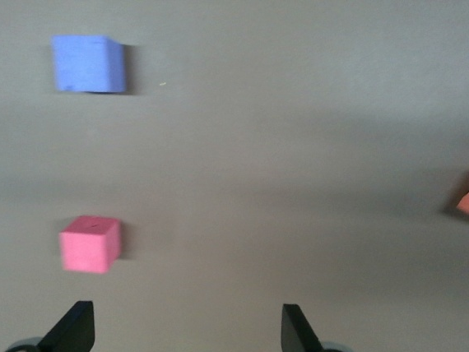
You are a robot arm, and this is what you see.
In the approach direction, what's the distance between the fingertips and the pinkish-red cube near x=89, y=242? (in cm)
Answer: 26.9
Can you confirm the pinkish-red cube near x=89, y=242 lies to the right of the end effector? (Y/N)
Answer: N.
